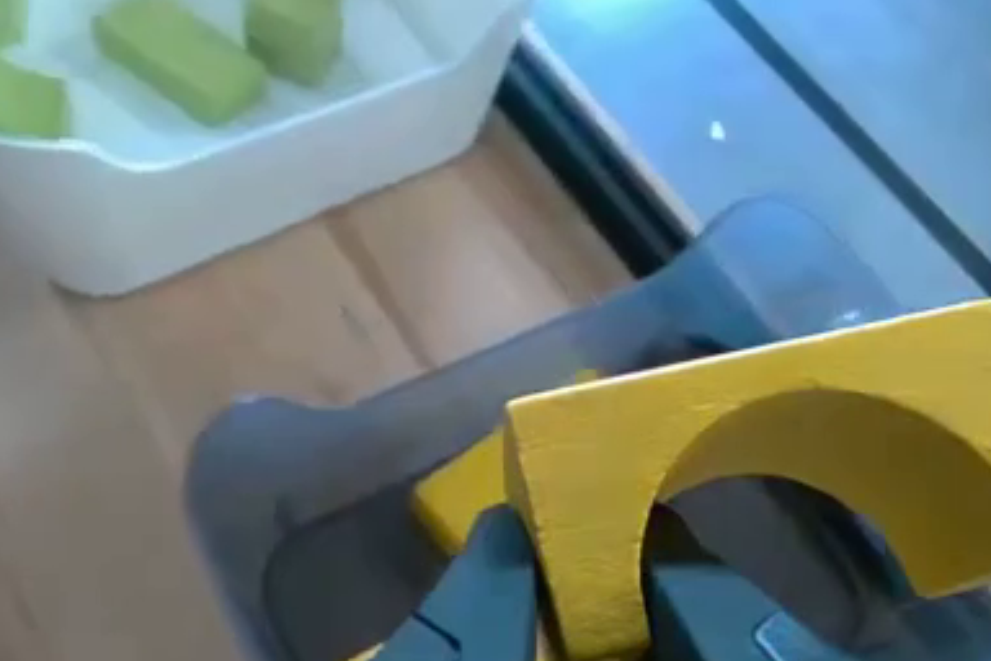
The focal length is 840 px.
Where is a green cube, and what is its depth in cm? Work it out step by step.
Position in the image: (292, 14)
Edge pixels: (246, 23), (341, 23)
Span in the image = 341 − 246 = 95 px
Real span ≈ 3.7 cm
Depth = focal length × real span / span in the image = 840 × 3.7 / 95 = 32.7 cm
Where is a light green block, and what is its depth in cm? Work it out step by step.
Position in the image: (171, 50)
Edge pixels: (112, 7), (248, 104)
Span in the image = √((248 − 112)² + (104 − 7)²) = 167 px
Real span ≈ 6.0 cm
Depth = focal length × real span / span in the image = 840 × 6.0 / 167 = 30.2 cm
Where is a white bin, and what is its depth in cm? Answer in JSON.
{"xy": [130, 197], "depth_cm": 24.5}
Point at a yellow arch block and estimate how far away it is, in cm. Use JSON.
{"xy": [894, 411], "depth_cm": 9.9}
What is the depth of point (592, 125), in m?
0.344
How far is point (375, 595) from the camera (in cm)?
25.9
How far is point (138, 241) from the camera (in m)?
0.266
